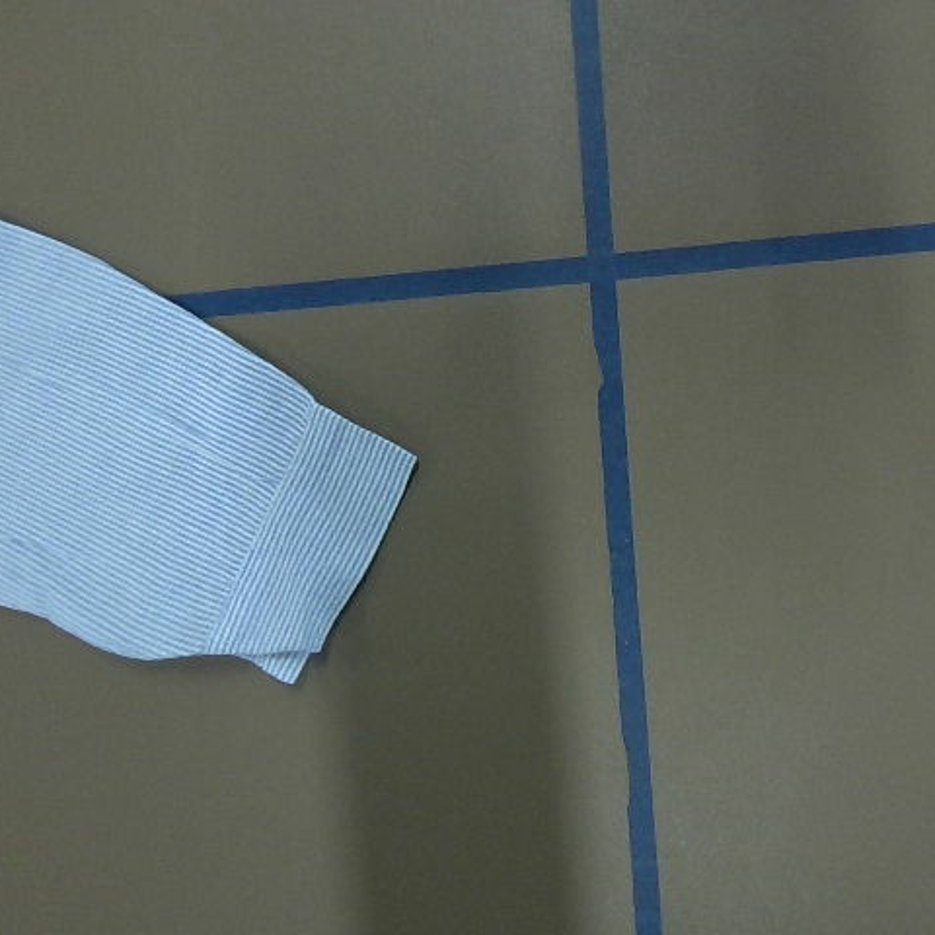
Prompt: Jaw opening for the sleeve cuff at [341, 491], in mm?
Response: 42 mm.

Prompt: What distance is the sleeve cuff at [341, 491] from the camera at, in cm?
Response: 34.3 cm.

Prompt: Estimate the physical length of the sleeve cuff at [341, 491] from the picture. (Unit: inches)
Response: 3.6 in.

